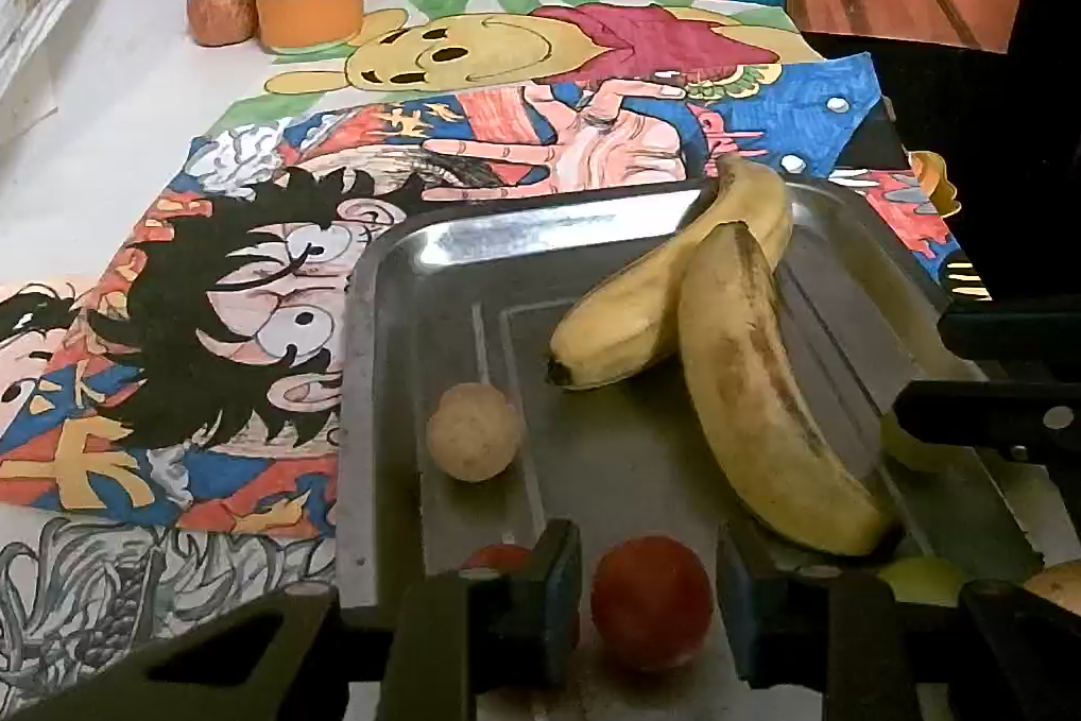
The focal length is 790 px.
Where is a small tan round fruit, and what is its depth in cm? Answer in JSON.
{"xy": [477, 430], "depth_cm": 20.7}
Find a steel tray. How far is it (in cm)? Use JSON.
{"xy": [473, 259], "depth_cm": 29.8}
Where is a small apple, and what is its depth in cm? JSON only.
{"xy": [223, 5], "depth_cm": 47.7}
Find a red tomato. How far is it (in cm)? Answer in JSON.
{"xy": [652, 600], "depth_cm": 16.6}
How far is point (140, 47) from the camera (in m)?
0.454
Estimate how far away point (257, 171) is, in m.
0.353
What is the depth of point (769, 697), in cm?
17.1
